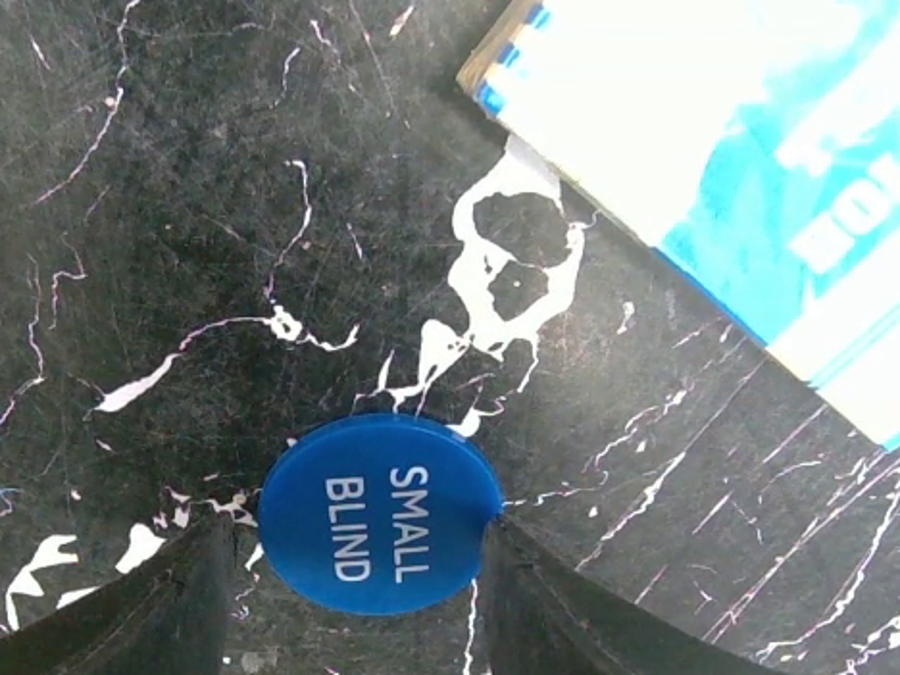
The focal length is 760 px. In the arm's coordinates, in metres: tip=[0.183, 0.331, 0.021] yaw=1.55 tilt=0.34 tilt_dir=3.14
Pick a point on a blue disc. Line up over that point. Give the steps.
Blue disc: at (381, 504)
Going straight down, the gripper lands at: (355, 534)
Gap right in the picture: about 0.005 m
Gap up in the picture: about 0.007 m
Picture right, in the arm's axes = (cos(yaw), sin(yaw)) = (cos(1.55), sin(1.55)) = (0.021, 1.000)
Picture up, in the arm's axes = (-sin(yaw), cos(yaw)) = (-1.000, 0.021)
Move = gap right * picture right + gap up * picture up = 0.005 * (0.021, 1.000) + 0.007 * (-1.000, 0.021) = (-0.007, 0.005) m
Goal = tip + move = (0.183, 0.331) + (-0.007, 0.005) = (0.176, 0.336) m
Distance to move = sqrt((-0.007)^2 + 0.005^2) = 0.009 m
Lined up before the move (within 0.02 m)? 0.009 < 0.02, so yes
